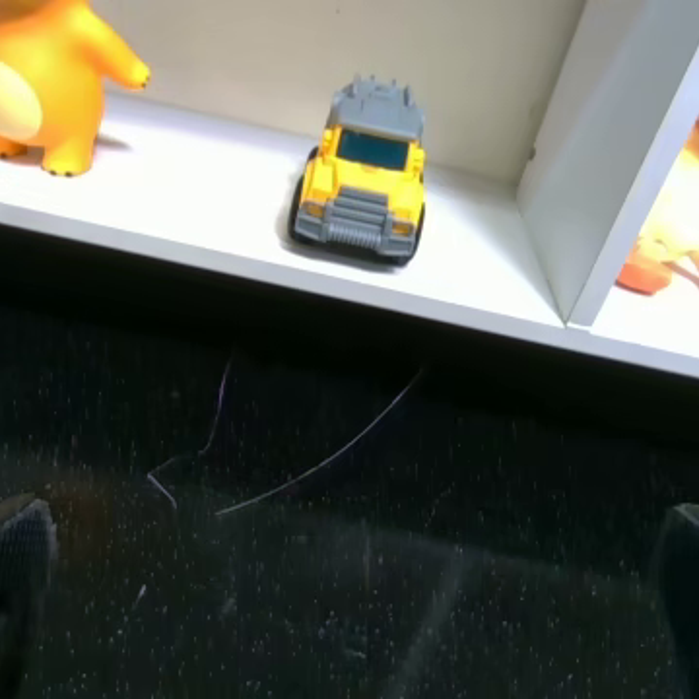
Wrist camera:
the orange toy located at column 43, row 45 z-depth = 0.287 metres
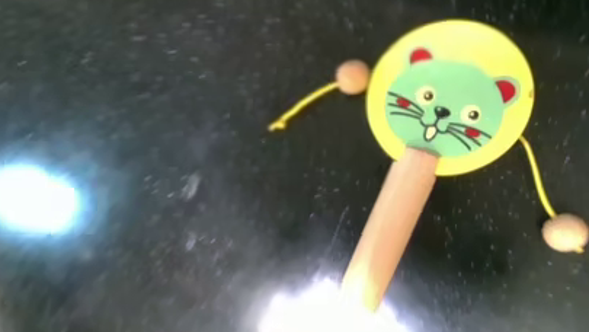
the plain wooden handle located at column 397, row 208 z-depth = 0.158 metres
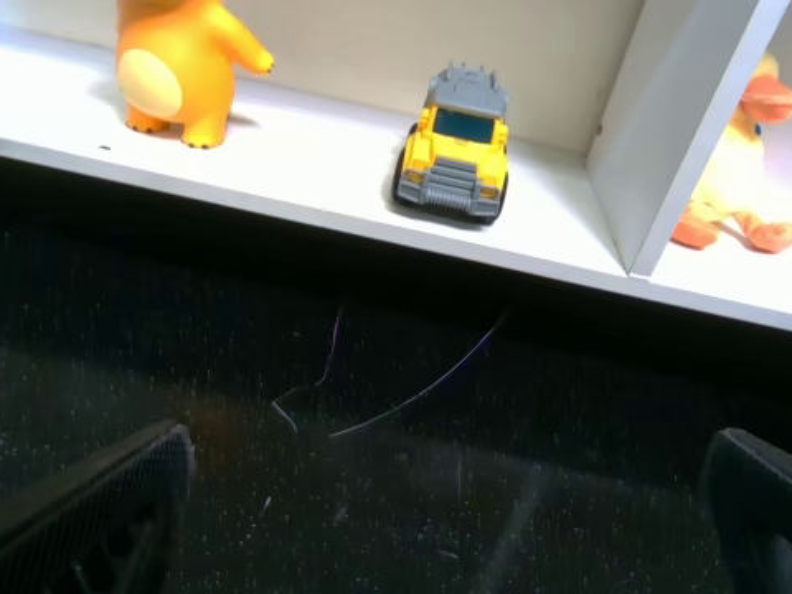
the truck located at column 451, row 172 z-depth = 0.270 metres
